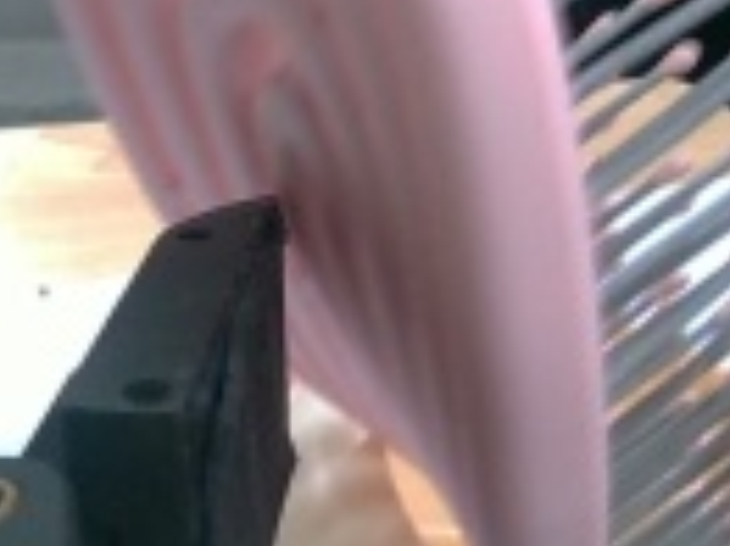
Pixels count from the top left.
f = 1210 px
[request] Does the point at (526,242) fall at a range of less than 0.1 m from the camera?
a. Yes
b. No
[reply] a
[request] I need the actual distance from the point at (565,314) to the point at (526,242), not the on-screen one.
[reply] 0.006 m.
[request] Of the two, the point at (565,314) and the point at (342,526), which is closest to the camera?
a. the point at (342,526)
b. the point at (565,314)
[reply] b
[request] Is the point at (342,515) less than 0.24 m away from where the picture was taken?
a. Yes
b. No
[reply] a
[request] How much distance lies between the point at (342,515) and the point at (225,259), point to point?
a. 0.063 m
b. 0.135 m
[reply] a
